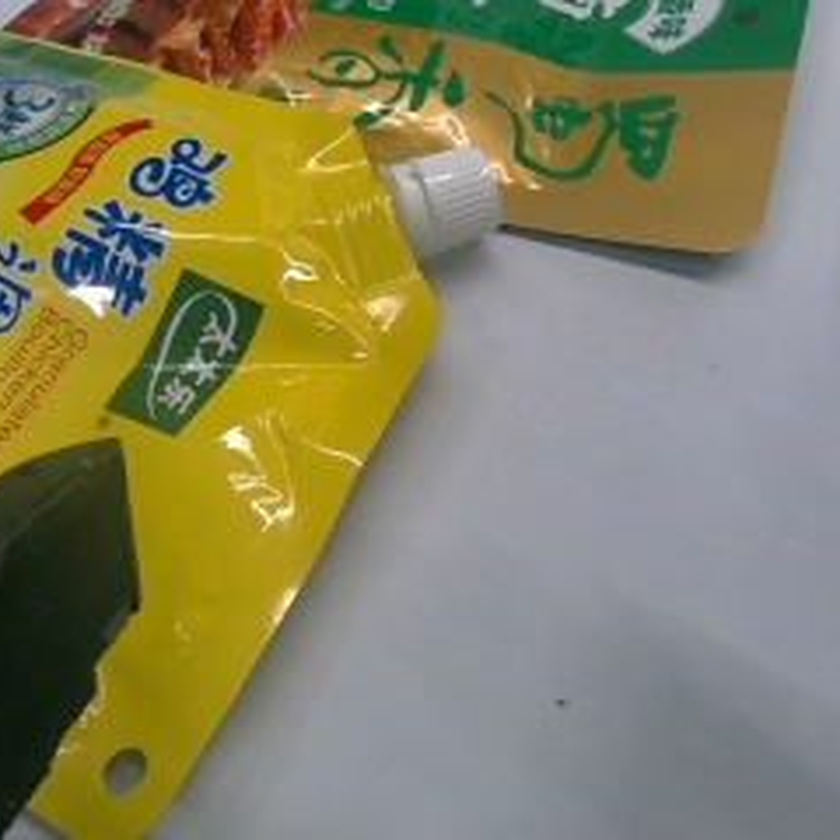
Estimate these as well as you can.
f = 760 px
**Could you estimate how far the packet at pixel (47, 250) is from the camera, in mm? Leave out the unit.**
157

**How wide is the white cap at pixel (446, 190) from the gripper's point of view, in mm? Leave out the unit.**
22

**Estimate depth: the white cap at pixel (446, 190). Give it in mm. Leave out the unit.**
162

